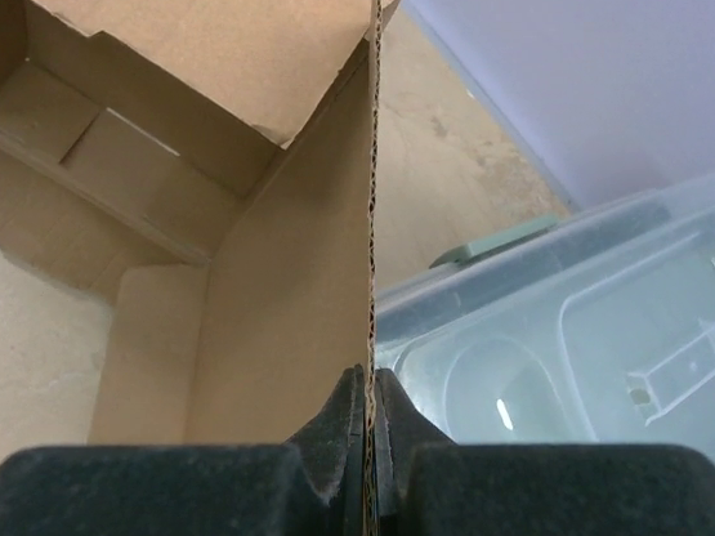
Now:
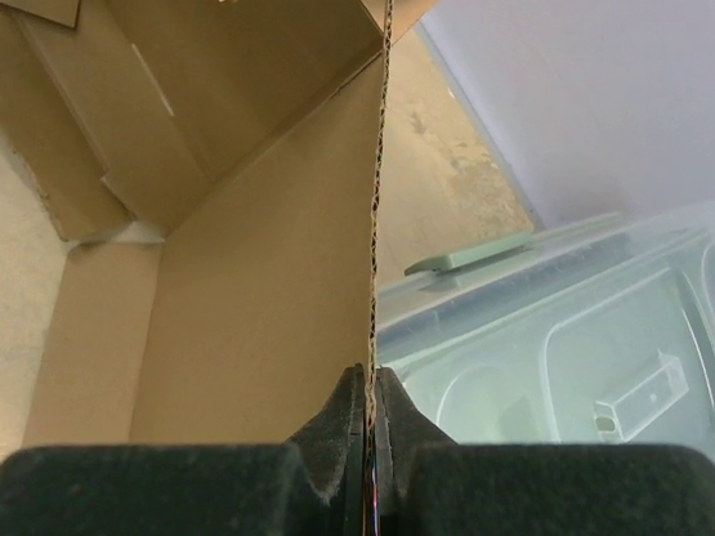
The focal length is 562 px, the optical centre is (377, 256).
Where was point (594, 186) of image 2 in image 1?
[630, 167]
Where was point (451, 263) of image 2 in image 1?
[470, 252]
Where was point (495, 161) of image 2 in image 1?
[524, 156]
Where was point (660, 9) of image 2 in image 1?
out of view
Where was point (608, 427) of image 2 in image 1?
[644, 399]
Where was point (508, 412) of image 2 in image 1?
[524, 385]
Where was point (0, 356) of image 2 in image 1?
[54, 379]
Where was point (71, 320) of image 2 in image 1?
[116, 342]
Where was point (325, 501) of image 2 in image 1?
on the gripper
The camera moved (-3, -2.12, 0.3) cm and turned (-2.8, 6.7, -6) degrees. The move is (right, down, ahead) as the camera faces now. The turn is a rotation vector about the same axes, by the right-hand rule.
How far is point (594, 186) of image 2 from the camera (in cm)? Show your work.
In image 1: (630, 167)
Lens distortion: small
Corrected for the turn = (630, 167) rotated by (2.8, -6.7, 6) degrees = (565, 166)
Parallax in x = 565 - 594 = -29 px
Pixels from centre = 565 - 377 = 188 px
Depth = (focal length * move right - pixels from centre * move ahead) / parallax = (562 * (-3) - 188 * 0.3) / (-29) = (-1686 - 56.4) / (-29) = -1742.4 / (-29) = 60.1 cm
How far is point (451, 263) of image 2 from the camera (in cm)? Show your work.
In image 1: (470, 252)
Lens distortion: small
Corrected for the turn = (470, 252) rotated by (2.8, -6.7, 6) degrees = (405, 231)
Parallax in x = 405 - 451 = -46 px
Pixels from centre = 405 - 377 = 28 px
Depth = (focal length * move right - pixels from centre * move ahead) / parallax = (562 * (-3) - 28 * 0.3) / (-46) = (-1686 - 8.4) / (-46) = -1694.4 / (-46) = 36.8 cm
